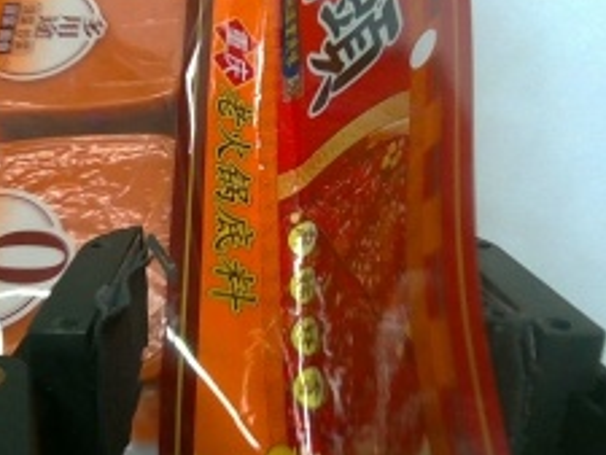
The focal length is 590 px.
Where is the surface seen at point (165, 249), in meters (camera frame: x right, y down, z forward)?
(-0.032, 0.005, 0.131)

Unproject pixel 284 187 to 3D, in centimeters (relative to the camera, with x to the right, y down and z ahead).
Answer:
(-0.5, -1.0, 14.6)

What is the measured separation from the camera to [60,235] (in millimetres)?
130

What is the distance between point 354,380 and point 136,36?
0.113 metres

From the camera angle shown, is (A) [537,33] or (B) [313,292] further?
(A) [537,33]

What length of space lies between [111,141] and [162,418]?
7.0cm

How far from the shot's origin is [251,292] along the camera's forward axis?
132mm

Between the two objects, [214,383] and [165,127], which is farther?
[165,127]

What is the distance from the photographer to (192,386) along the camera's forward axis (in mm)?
120

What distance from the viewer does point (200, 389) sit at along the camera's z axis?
0.120 meters

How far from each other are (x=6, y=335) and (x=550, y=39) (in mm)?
167

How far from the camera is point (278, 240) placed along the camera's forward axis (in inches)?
5.47

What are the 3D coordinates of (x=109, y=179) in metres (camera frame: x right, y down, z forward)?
(-0.048, -0.012, 0.139)

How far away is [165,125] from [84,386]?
0.092 m

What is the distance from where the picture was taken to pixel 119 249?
3.63 inches

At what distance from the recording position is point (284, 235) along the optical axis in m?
0.140

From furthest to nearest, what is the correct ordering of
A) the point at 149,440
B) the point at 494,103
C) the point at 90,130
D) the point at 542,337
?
the point at 494,103 → the point at 90,130 → the point at 149,440 → the point at 542,337

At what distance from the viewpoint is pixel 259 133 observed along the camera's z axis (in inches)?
5.94

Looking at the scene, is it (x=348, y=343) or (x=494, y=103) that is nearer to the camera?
(x=348, y=343)

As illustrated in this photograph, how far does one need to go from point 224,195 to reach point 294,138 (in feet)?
0.080

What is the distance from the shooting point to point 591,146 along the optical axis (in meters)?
0.166

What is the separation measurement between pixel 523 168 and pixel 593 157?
1.9cm

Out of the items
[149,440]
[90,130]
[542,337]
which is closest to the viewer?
[542,337]
